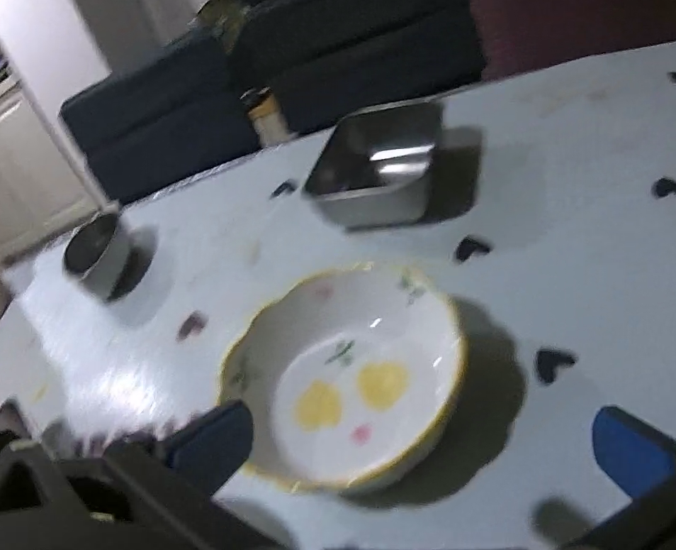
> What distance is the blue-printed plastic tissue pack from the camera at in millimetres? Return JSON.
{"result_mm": null}
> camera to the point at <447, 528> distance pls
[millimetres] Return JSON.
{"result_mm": 251}
